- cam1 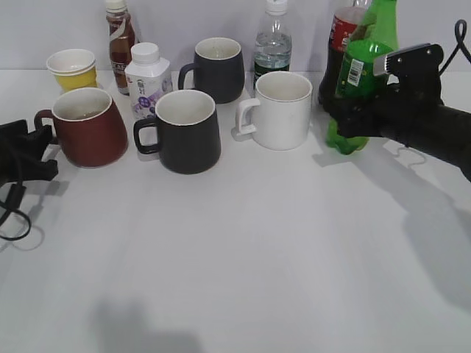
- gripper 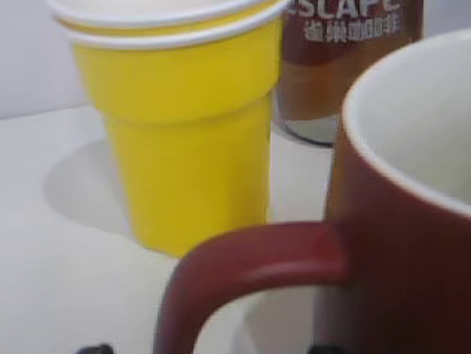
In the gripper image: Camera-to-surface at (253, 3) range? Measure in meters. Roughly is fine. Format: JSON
{"answer_m": 0.19}
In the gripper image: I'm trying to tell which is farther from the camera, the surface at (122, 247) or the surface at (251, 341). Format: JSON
{"answer": "surface at (122, 247)"}
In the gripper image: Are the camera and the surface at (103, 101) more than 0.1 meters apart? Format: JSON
{"answer": true}
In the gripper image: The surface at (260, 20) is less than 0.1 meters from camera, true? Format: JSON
{"answer": false}
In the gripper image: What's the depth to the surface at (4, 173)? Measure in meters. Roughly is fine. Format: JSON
{"answer_m": 0.30}
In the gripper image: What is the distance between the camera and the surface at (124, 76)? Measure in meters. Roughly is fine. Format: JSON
{"answer_m": 0.19}
